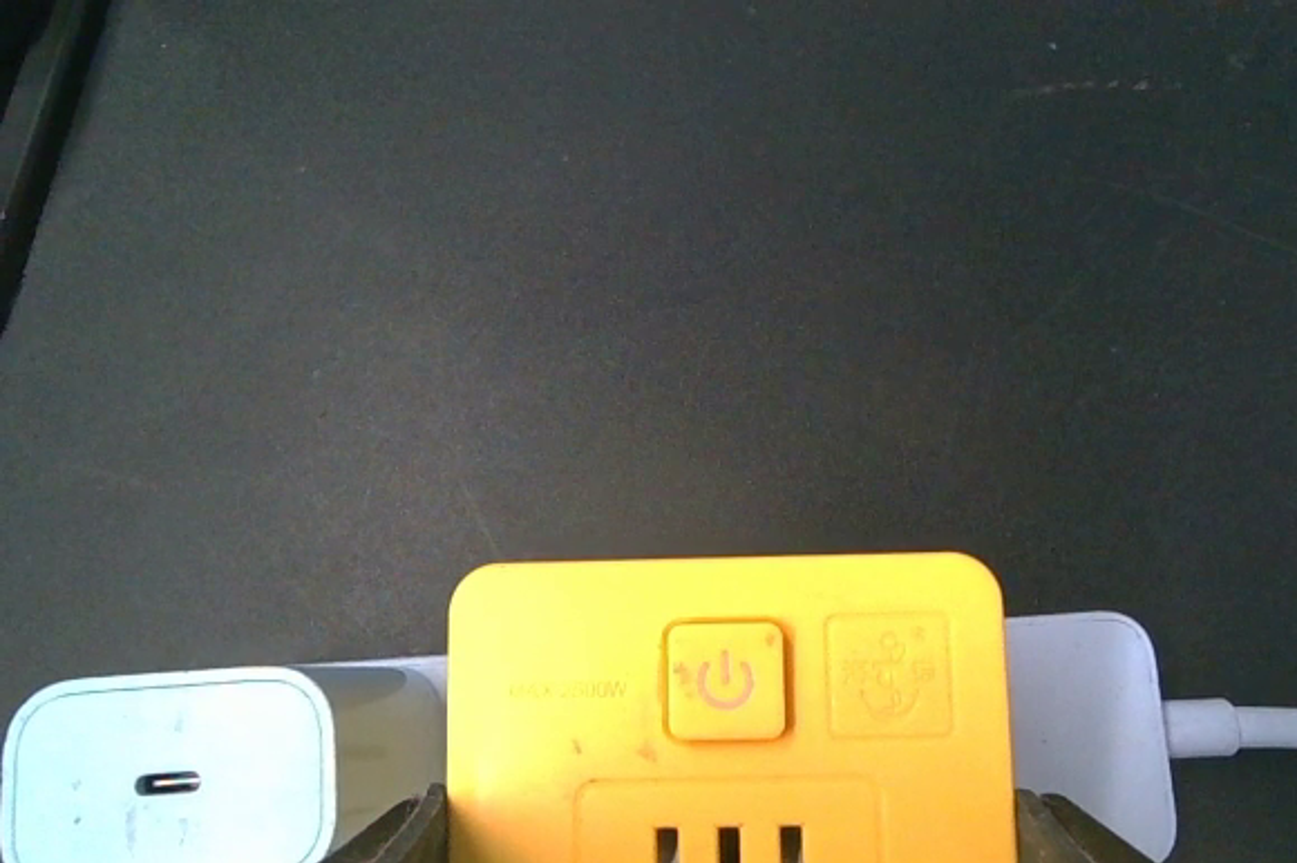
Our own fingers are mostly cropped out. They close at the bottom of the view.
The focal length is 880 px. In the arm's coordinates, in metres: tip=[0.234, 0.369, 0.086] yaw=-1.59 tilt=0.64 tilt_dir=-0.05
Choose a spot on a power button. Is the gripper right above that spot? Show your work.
Power button: pixel (727, 678)
Where the gripper would land: (731, 843)
Gap right in the picture ≈ -0.001 m
Gap up in the picture ≈ 0.018 m
Picture right, in the arm's axes = (cos(yaw), sin(yaw)) = (cos(-1.59), sin(-1.59)) = (-0.019, -1.000)
Picture up, in the arm's axes = (-sin(yaw), cos(yaw)) = (1.000, -0.019)
Move = gap right × picture right + gap up × picture up = -0.001 × (-0.019, -1.000) + 0.018 × (1.000, -0.019) = (0.018, 0.001) m
Goal = tip + move = (0.234, 0.369) + (0.018, 0.001) = (0.252, 0.370) m
Length of the move = √(0.018² + 0.001²) = 0.018 m
Lined up (within 0.02 m)? 0.018 < 0.02, so yes
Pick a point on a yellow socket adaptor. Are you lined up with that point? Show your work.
Yellow socket adaptor: pixel (727, 741)
Where the gripper would land: (731, 843)
Gap right in the picture ≈ -0.001 m
Gap up in the picture ≈ 0.012 m
Picture right, in the arm's axes = (cos(yaw), sin(yaw)) = (cos(-1.59), sin(-1.59)) = (-0.019, -1.000)
Picture up, in the arm's axes = (-sin(yaw), cos(yaw)) = (1.000, -0.019)
Move = gap right × picture right + gap up × picture up = -0.001 × (-0.019, -1.000) + 0.012 × (1.000, -0.019) = (0.012, 0.001) m
Goal = tip + move = (0.234, 0.369) + (0.012, 0.001) = (0.246, 0.370) m
Length of the move = √(0.012² + 0.001²) = 0.012 m
Lined up (within 0.02 m)? 0.012 < 0.02, so yes
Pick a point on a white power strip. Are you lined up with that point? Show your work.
White power strip: pixel (1094, 716)
Where the gripper would land: (731, 843)
Gap right in the picture ≈ 0.063 m
Gap up in the picture ≈ 0.013 m
Picture right, in the arm's axes = (cos(yaw), sin(yaw)) = (cos(-1.59), sin(-1.59)) = (-0.019, -1.000)
Picture up, in the arm's axes = (-sin(yaw), cos(yaw)) = (1.000, -0.019)
Move = gap right × picture right + gap up × picture up = 0.063 × (-0.019, -1.000) + 0.013 × (1.000, -0.019) = (0.012, -0.063) m
Goal = tip + move = (0.234, 0.369) + (0.012, -0.063) = (0.246, 0.306) m
Length of the move = √(0.012² + (-0.063)²) = 0.064 m
Lined up (within 0.02 m)? 0.064 ≥ 0.02, so no
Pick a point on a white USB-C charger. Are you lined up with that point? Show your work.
White USB-C charger: pixel (164, 808)
Where the gripper would land: (731, 843)
Gap right in the picture ≈ -0.071 m
Gap up in the picture ≈ 0.003 m
Picture right, in the arm's axes = (cos(yaw), sin(yaw)) = (cos(-1.59), sin(-1.59)) = (-0.019, -1.000)
Picture up, in the arm's axes = (-sin(yaw), cos(yaw)) = (1.000, -0.019)
Move = gap right × picture right + gap up × picture up = -0.071 × (-0.019, -1.000) + 0.003 × (1.000, -0.019) = (0.004, 0.071) m
Goal = tip + move = (0.234, 0.369) + (0.004, 0.071) = (0.238, 0.440) m
Length of the move = √(0.004² + 0.071²) = 0.071 m
Lined up (within 0.02 m)? 0.071 ≥ 0.02, so no
